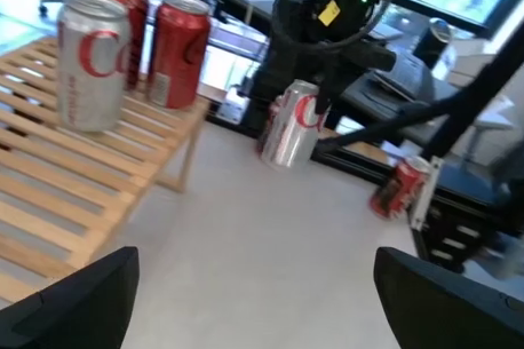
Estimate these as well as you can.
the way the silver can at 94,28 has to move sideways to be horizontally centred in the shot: right.
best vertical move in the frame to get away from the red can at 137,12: down
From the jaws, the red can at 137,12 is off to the left as seen in the photo.
